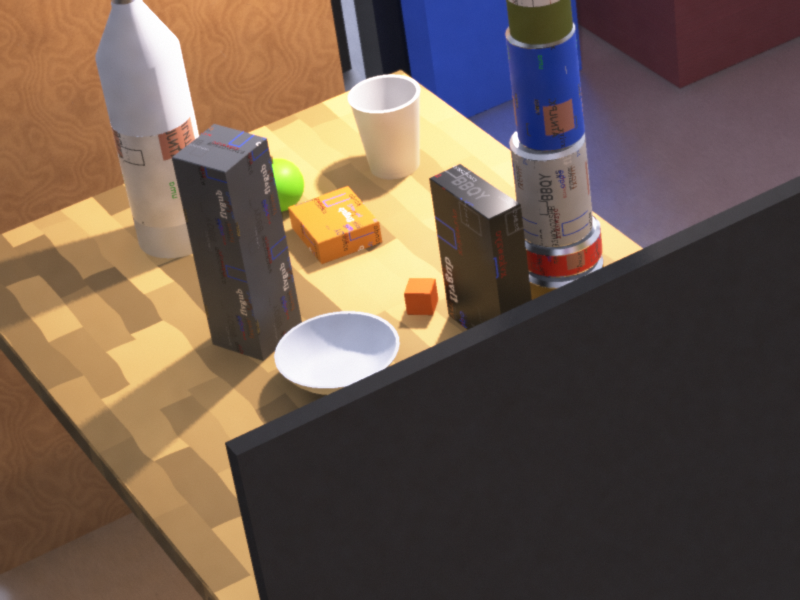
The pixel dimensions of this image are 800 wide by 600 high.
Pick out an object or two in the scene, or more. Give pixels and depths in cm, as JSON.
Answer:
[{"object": "box", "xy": [335, 225], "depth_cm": 240.7}]

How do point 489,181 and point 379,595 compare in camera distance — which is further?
point 489,181

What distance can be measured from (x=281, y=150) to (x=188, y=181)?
1.400ft

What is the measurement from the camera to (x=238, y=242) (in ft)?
7.183

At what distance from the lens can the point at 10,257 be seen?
2489mm

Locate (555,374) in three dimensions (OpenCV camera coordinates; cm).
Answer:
(12.7, 6.1, 185.3)

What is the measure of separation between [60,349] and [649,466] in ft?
2.242

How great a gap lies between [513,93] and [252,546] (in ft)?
1.957

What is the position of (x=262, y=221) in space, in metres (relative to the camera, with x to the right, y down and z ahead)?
(-0.134, -0.077, 2.211)

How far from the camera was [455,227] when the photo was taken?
2.196 meters

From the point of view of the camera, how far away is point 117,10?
7.563 feet

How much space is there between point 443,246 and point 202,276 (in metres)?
0.242

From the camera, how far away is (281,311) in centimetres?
227.7

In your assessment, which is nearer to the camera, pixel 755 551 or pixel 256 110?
pixel 755 551

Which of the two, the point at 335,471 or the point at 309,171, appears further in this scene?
the point at 309,171

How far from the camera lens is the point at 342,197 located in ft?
8.037

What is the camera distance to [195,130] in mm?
2399

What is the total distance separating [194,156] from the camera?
2.172 meters
